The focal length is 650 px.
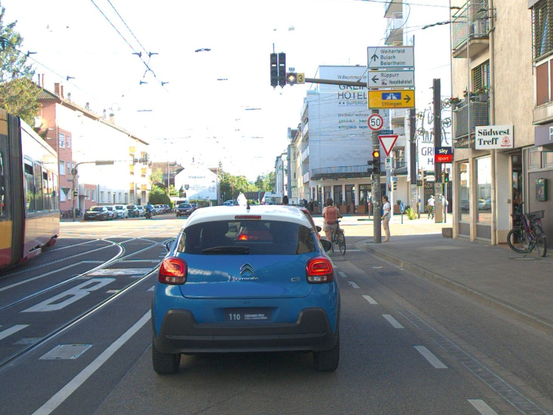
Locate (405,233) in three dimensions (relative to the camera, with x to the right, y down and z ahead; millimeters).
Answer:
(5859, 1132, 29471)

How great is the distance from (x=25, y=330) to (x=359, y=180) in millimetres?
63237

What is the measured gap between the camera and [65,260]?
58.6 feet

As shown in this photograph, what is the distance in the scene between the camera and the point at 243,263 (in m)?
5.60

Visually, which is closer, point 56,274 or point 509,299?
point 509,299

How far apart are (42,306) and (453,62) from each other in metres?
17.3

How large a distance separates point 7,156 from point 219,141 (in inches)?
1222

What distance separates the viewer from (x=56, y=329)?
8.28m

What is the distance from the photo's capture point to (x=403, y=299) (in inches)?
415

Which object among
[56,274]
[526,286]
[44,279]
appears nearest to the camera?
[526,286]

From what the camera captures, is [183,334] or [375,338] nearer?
[183,334]

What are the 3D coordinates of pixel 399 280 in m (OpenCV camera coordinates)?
(2.43, 1.38, 12.80)

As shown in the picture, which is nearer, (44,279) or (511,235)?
(44,279)

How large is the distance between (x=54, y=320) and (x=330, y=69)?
221 ft

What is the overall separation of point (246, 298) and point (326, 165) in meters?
68.7

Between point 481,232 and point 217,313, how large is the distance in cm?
1654

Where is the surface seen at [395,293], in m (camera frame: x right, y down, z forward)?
(2.05, 1.42, 11.21)

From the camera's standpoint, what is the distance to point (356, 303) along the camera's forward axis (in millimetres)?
10080

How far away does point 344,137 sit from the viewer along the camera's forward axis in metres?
73.8

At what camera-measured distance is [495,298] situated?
942 cm

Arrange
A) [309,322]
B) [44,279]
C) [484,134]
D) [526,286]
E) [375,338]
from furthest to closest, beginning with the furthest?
[484,134] > [44,279] > [526,286] > [375,338] > [309,322]

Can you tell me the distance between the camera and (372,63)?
23.0 metres

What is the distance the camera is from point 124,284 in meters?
12.5
